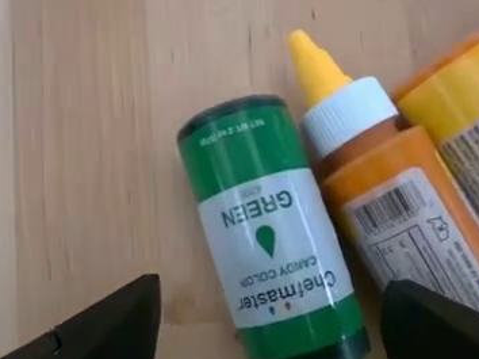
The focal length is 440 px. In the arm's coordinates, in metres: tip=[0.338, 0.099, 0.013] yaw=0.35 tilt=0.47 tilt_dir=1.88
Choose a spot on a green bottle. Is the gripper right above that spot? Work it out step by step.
Green bottle: at (275, 296)
Spot straight below the gripper: (275, 292)
Gap right in the image ≈ -0.001 m
Gap up in the image ≈ -0.001 m
Image right, in the arm's axes = (cos(yaw), sin(yaw)) = (cos(0.35), sin(0.35)) = (0.939, 0.343)
Image up, in the arm's axes = (-sin(yaw), cos(yaw)) = (-0.343, 0.939)
Move = gap right · image right + gap up · image up = -0.001 · (0.939, 0.343) + (-0.001) · (-0.343, 0.939) = (-0.001, -0.001) m
Goal = tip + move = (0.338, 0.099) + (-0.001, -0.001) = (0.337, 0.098) m
Length of the move = √((-0.001)² + (-0.001)²) = 0.001 m
Lined up (within 0.02 m)? 0.001 < 0.02, so yes
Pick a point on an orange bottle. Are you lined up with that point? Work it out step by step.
Orange bottle: at (425, 228)
Spot straight below the gripper: (275, 292)
Gap right in the image ≈ 0.035 m
Gap up in the image ≈ 0.015 m
Image right, in the arm's axes = (cos(yaw), sin(yaw)) = (cos(0.35), sin(0.35)) = (0.939, 0.343)
Image up, in the arm's axes = (-sin(yaw), cos(yaw)) = (-0.343, 0.939)
Move = gap right · image right + gap up · image up = 0.035 · (0.939, 0.343) + 0.015 · (-0.343, 0.939) = (0.028, 0.026) m
Goal = tip + move = (0.338, 0.099) + (0.028, 0.026) = (0.366, 0.125) m
Length of the move = √(0.028² + 0.026²) = 0.038 m
Lined up (within 0.02 m)? 0.038 ≥ 0.02, so no
